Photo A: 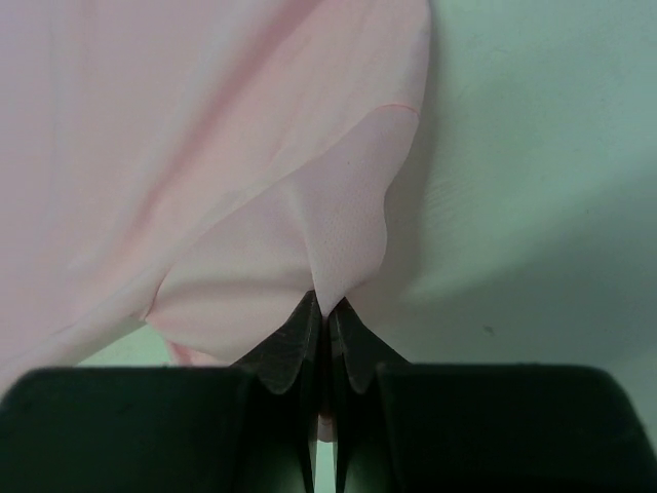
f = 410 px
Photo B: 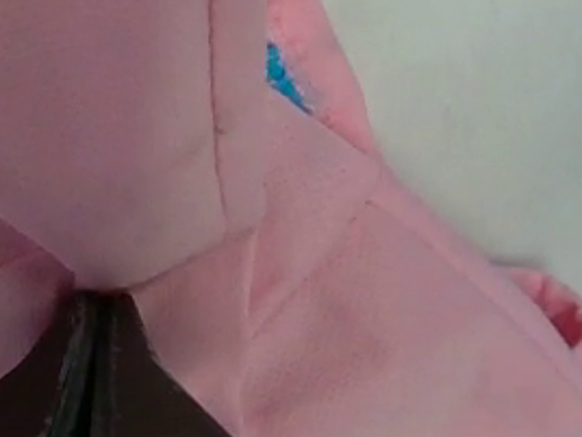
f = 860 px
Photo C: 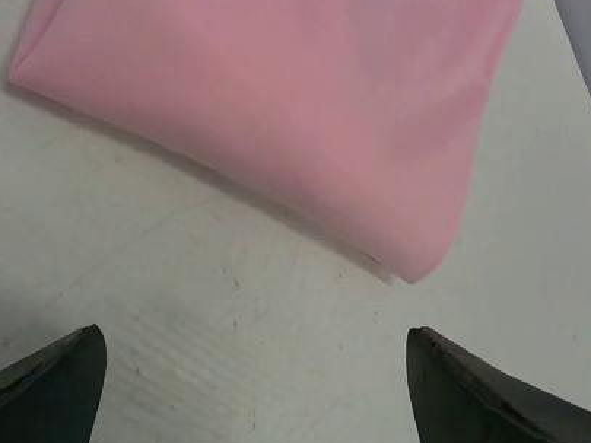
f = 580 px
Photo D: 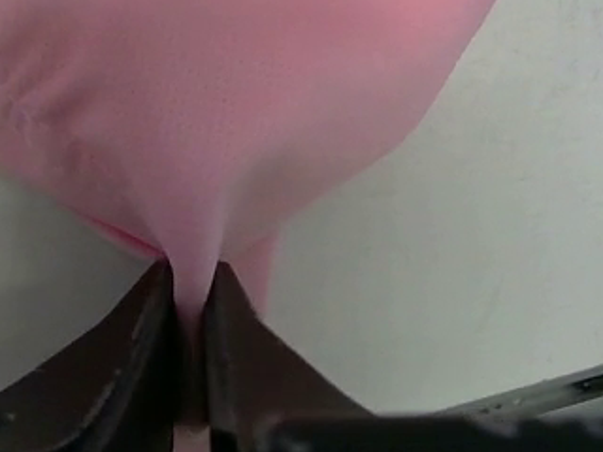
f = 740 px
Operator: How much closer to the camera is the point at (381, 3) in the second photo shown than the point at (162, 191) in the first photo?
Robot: 5.1 centimetres
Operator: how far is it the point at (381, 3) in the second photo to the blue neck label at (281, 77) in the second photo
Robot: 2.7 centimetres
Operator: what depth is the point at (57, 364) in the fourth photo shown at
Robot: 9.0 centimetres
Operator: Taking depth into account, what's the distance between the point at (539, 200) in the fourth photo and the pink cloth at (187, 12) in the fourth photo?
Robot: 10.5 centimetres
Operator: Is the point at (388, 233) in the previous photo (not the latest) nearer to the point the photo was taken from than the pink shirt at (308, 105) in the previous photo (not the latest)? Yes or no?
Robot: No
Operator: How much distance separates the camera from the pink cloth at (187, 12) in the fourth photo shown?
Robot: 13.3 centimetres
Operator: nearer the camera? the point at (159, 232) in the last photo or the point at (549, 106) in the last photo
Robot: The point at (159, 232) in the last photo
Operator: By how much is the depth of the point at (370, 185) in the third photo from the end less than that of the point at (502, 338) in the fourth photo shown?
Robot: 2.7 centimetres
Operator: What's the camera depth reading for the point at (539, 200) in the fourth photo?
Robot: 19.3 centimetres
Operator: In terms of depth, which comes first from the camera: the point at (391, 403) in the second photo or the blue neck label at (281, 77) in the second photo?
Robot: The blue neck label at (281, 77) in the second photo
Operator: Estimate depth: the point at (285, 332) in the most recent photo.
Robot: 16.8 centimetres
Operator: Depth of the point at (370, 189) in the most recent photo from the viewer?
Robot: 16.8 centimetres
